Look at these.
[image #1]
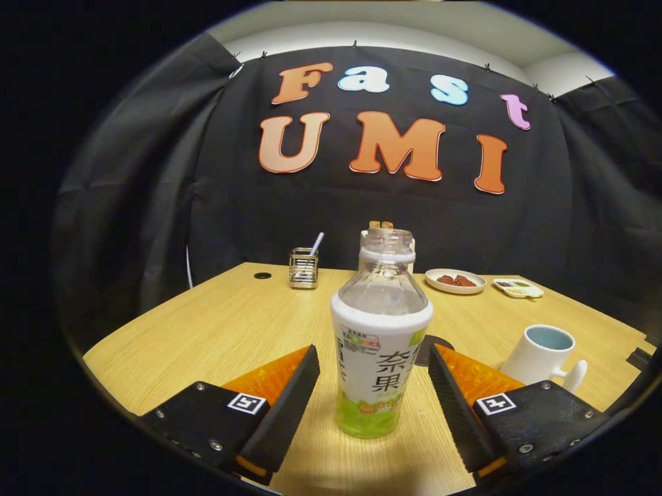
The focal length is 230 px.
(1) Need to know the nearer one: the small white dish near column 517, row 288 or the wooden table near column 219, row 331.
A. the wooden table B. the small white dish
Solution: A. the wooden table
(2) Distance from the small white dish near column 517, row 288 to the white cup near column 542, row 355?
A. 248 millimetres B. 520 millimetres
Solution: B. 520 millimetres
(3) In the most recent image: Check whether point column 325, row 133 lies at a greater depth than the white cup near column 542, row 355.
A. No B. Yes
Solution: B. Yes
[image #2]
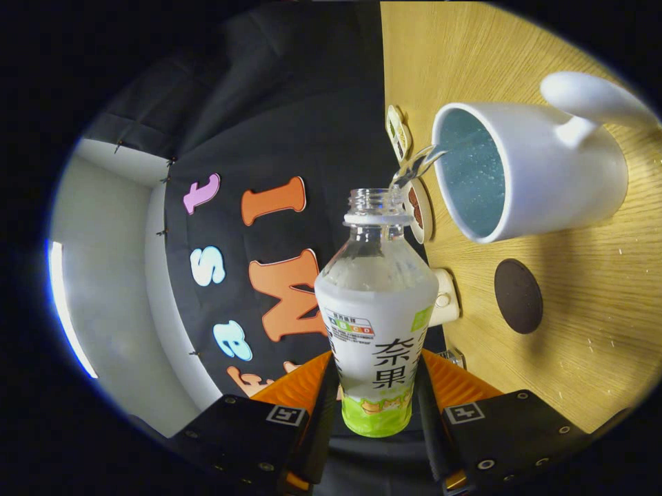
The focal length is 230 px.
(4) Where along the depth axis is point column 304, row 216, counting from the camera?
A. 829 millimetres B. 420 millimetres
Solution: A. 829 millimetres
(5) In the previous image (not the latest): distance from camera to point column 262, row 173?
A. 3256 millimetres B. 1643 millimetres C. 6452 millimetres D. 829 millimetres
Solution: D. 829 millimetres
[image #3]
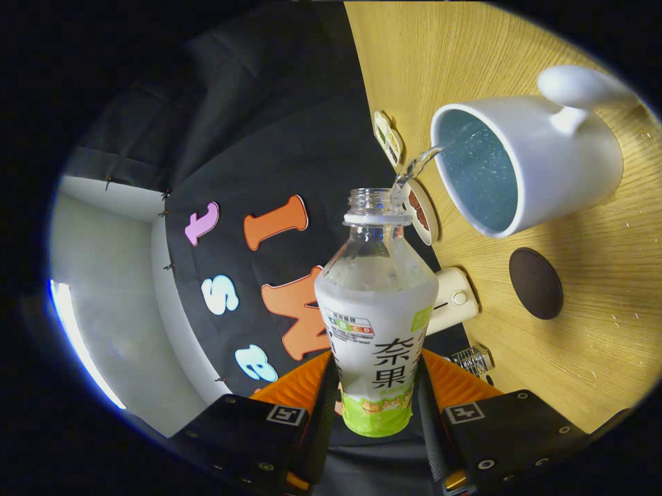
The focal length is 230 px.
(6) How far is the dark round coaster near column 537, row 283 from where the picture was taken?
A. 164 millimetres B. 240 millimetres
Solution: A. 164 millimetres
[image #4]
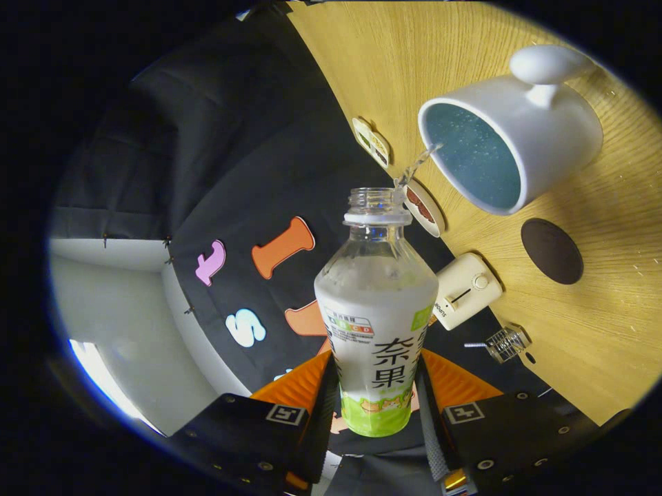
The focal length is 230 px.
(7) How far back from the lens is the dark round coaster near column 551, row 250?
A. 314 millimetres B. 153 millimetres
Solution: B. 153 millimetres
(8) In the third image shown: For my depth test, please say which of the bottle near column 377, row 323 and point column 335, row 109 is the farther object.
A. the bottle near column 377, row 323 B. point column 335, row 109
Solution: B. point column 335, row 109
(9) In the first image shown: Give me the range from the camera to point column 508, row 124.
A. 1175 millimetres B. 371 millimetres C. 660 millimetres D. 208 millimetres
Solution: C. 660 millimetres
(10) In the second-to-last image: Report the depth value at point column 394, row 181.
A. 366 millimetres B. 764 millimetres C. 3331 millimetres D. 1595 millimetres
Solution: B. 764 millimetres
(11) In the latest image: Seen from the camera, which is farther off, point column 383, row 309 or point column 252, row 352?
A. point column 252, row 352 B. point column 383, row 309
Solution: A. point column 252, row 352
